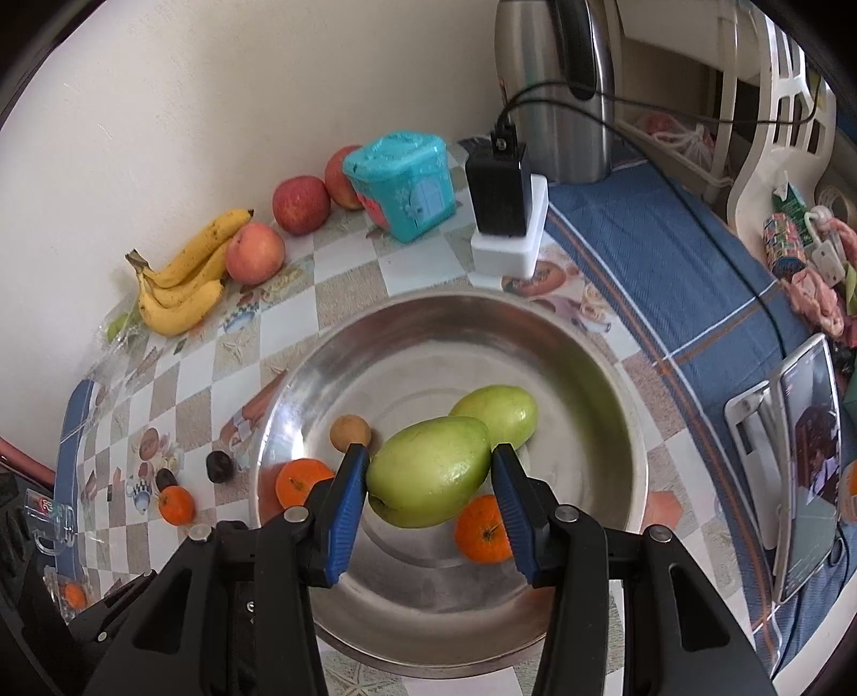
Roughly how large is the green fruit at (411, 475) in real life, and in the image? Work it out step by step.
Actual size ~ 4.4 cm
Edge pixels: (366, 483), (489, 463)
Apparent size = sqrt((489 - 366)**2 + (483 - 463)**2) = 125 px
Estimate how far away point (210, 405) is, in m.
0.269
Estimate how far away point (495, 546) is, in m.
0.140
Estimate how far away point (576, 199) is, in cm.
27.4
